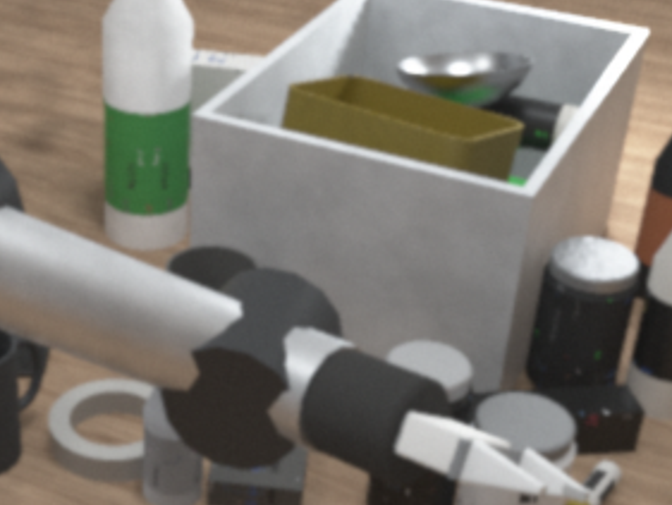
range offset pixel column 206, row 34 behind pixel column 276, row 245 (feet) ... 2.4
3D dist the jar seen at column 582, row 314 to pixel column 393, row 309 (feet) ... 0.5
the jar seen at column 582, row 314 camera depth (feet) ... 3.9
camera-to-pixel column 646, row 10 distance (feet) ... 6.9
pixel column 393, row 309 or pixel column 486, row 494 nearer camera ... pixel column 486, row 494
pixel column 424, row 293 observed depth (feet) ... 3.9
